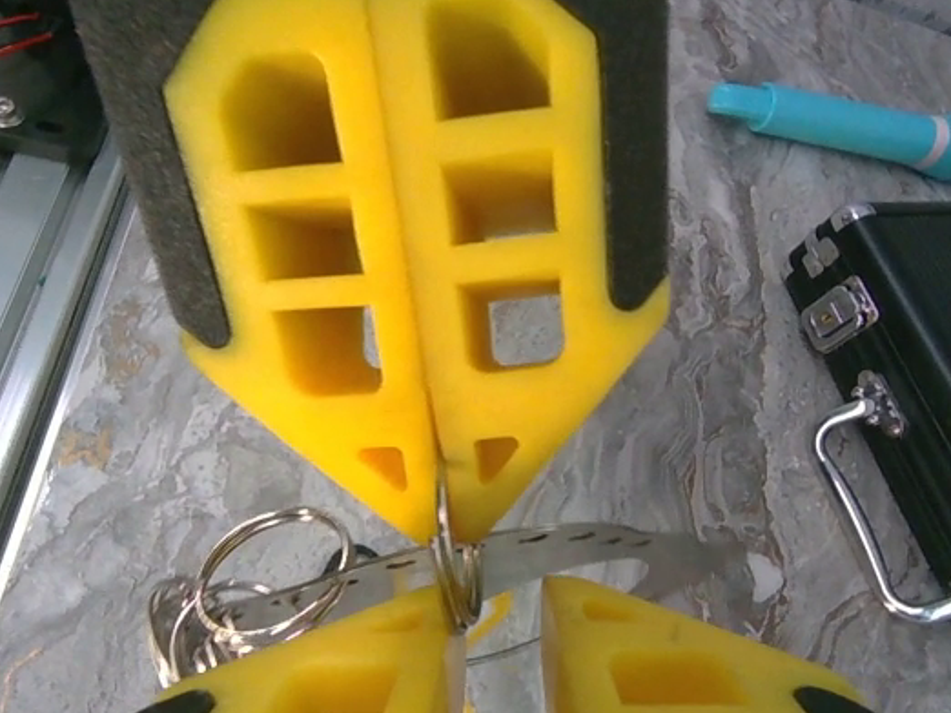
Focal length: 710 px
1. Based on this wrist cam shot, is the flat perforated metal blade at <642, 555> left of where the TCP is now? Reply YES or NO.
NO.
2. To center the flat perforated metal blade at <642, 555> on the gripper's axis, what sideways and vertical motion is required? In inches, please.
2 inches to the right / 5 inches down.
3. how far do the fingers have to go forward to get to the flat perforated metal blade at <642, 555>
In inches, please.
6 inches.
